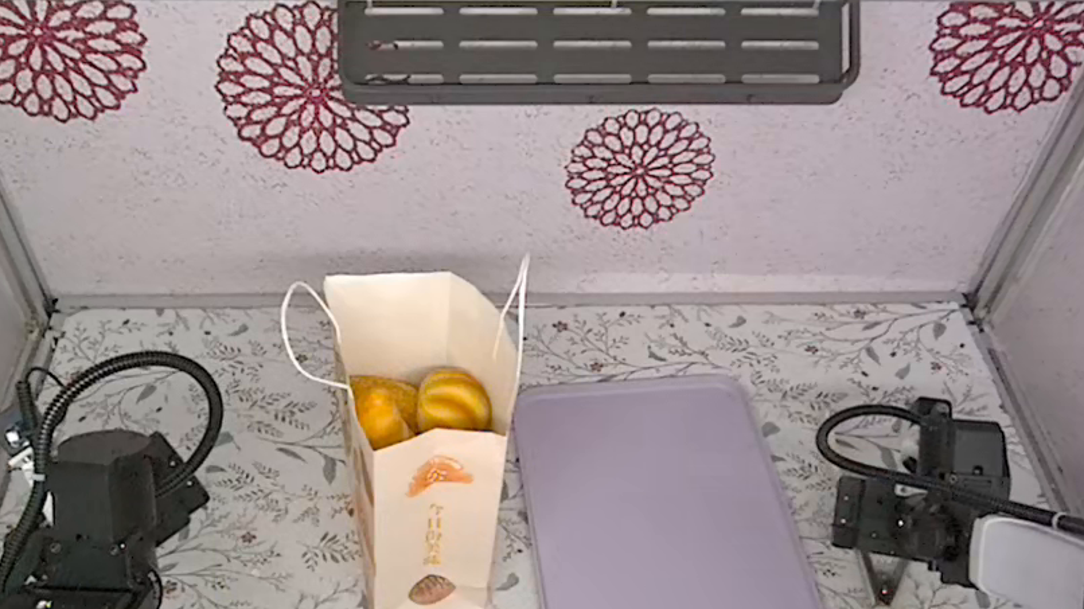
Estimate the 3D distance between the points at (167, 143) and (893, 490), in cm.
83.2
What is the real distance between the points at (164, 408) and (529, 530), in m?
0.440
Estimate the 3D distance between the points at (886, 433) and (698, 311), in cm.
26.4
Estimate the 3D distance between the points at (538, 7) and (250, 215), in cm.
42.9
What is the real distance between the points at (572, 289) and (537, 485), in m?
0.320
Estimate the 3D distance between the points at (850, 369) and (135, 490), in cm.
86.3
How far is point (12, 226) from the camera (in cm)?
117.6
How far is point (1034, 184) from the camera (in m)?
1.137
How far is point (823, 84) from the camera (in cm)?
95.5
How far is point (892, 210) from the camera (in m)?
1.182
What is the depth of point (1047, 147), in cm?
110.8
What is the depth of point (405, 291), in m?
0.899
